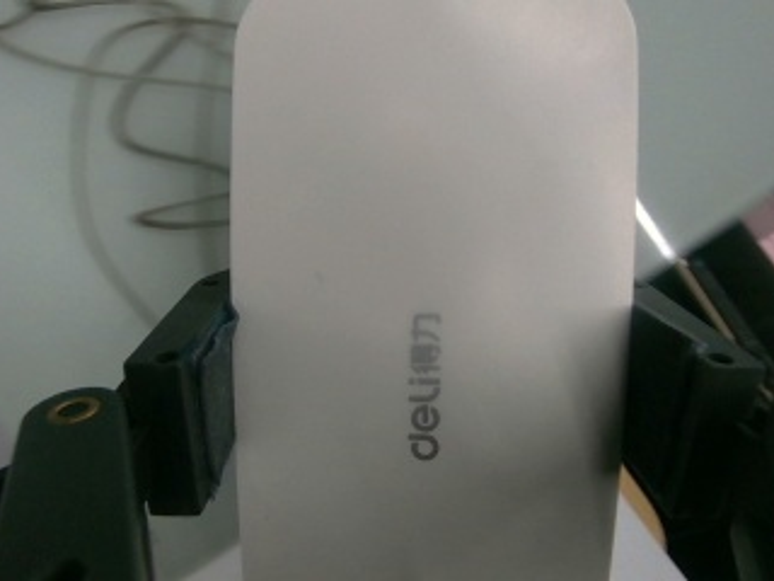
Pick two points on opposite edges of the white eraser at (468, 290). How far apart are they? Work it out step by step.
Actual span ≈ 6.2 cm
Opposite edges: (233, 290), (630, 290)
Span in the image = 630 − 233 = 397 px
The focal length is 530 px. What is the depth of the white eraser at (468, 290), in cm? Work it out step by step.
Depth = focal length × actual span / span in the image = 530 × 6.2 / 397 = 8.3 cm
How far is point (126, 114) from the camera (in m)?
0.113
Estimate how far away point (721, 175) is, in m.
0.101
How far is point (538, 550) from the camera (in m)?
0.085
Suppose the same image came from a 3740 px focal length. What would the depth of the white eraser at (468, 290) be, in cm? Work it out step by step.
Depth = focal length × actual span / span in the image = 3740 × 6.2 / 397 = 58.4 cm
